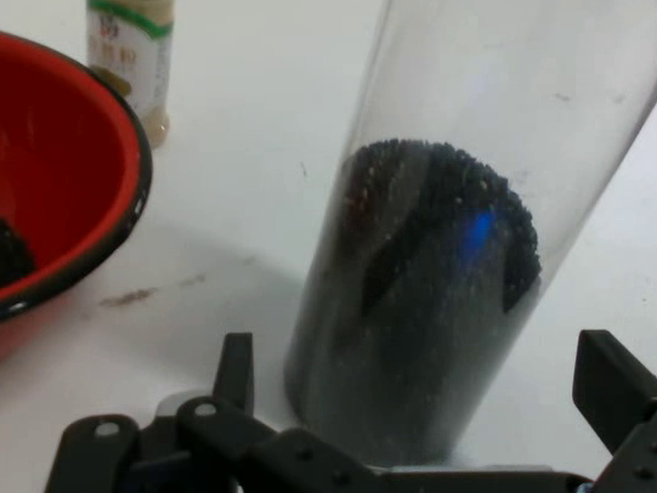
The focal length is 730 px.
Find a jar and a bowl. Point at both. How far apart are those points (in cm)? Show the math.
Jar: at (451, 268), depth ≈ 18.0 cm
Bowl: at (26, 207), depth ≈ 27.0 cm
Gap in the image plane ≈ 13.9 cm
Depth gap = 27.0 - 18.0 = 9.0 cm
Straight-line distance = sqrt(gap in the image plane^2 + depth gap^2) = sqrt(13.9^2 + 9.0^2) = 16.6 cm
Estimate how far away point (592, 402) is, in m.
0.177
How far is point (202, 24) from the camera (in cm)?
44.2
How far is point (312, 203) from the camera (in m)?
0.334
